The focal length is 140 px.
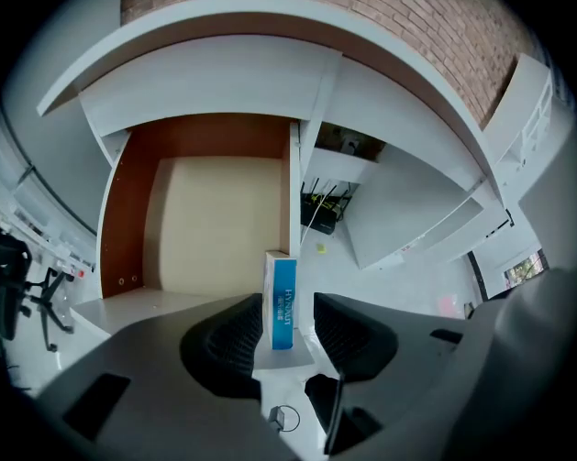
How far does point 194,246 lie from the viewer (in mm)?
246

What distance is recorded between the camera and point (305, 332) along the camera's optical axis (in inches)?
24.62

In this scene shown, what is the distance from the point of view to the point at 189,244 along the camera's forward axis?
24.5 cm

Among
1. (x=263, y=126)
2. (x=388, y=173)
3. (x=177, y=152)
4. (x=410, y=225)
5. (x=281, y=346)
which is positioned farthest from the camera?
(x=388, y=173)

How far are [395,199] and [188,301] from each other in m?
0.816

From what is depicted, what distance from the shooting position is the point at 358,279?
80.0 cm

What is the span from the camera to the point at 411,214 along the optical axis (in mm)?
471

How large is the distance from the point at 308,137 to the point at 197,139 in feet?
0.711

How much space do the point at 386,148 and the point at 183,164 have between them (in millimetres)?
881

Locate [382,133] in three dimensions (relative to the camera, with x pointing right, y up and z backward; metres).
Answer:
(0.120, 0.124, -0.135)

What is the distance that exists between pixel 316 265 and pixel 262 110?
2.607 feet

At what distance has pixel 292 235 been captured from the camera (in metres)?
0.164

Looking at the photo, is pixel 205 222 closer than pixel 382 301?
Yes

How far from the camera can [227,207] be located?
0.266 metres

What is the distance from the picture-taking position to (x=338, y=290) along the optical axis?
75.4 cm

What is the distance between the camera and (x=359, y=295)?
752 millimetres

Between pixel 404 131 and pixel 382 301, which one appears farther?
pixel 382 301

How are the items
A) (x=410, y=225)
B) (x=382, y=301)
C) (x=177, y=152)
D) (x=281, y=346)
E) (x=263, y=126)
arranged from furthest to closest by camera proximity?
(x=382, y=301) > (x=410, y=225) > (x=177, y=152) > (x=263, y=126) > (x=281, y=346)

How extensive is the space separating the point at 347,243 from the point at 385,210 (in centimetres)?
36.9

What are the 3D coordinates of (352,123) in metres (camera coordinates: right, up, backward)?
(0.076, 0.127, -0.131)

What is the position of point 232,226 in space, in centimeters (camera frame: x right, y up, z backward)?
(-10.9, 0.7, -26.1)

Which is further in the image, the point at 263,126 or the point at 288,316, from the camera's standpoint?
the point at 263,126
